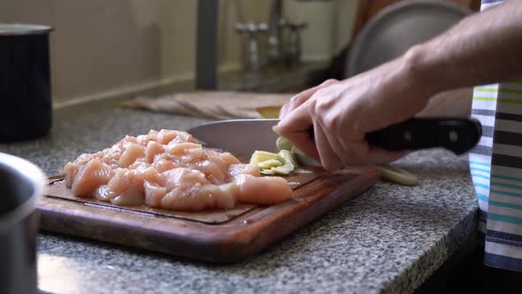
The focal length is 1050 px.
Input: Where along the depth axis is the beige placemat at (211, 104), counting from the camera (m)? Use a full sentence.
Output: Relative to the camera, the beige placemat at (211, 104) sits at a depth of 1.652 metres.
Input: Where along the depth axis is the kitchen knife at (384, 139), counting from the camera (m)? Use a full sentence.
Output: Relative to the camera, the kitchen knife at (384, 139) sits at a depth of 1.051 metres.
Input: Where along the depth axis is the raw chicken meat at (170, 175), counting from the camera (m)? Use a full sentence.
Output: Relative to the camera, the raw chicken meat at (170, 175) sits at a depth of 1.038 metres.
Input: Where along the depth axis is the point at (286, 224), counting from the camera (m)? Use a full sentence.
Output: Relative to the camera, the point at (286, 224) sits at a depth of 1.009 metres.
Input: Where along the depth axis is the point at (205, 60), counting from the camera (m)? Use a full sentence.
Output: Relative to the camera, the point at (205, 60) sits at a depth of 1.844 metres.
